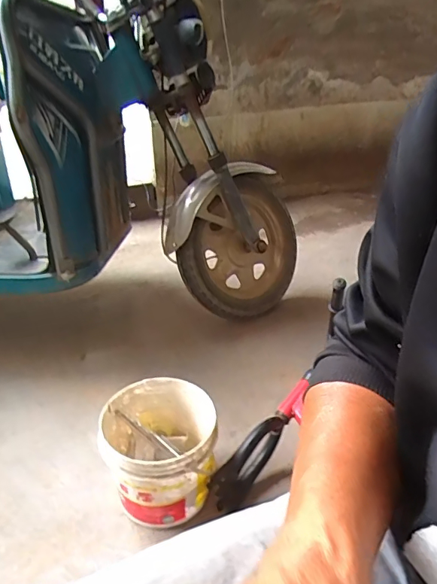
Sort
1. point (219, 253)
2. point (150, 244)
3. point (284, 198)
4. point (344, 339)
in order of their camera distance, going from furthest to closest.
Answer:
point (284, 198)
point (150, 244)
point (219, 253)
point (344, 339)

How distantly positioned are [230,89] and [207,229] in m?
0.978

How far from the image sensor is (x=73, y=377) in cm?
121.1

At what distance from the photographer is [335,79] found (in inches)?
84.68

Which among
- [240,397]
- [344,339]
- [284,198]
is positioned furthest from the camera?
[284,198]

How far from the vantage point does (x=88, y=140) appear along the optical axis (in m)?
1.145

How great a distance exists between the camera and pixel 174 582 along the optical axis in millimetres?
301

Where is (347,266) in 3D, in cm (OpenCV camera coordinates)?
(52.2, -10.5, 185.3)

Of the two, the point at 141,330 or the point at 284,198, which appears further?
the point at 284,198

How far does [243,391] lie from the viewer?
1.181 metres

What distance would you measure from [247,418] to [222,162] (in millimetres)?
663

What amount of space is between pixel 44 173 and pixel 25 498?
681 mm

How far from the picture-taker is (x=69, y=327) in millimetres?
1414

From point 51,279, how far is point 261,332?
0.608 m

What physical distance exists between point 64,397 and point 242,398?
441mm

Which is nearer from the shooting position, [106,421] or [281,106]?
[106,421]

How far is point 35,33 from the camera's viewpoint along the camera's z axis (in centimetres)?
97.1

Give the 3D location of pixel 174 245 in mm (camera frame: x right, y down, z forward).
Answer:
(-119, -124, 1238)

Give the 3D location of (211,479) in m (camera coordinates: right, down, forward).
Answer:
(-0.012, 0.333, 0.820)

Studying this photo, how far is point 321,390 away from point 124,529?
68.4 cm

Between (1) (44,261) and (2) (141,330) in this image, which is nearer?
(1) (44,261)

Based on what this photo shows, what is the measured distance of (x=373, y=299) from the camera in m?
0.290

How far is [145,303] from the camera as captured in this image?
156.4 cm
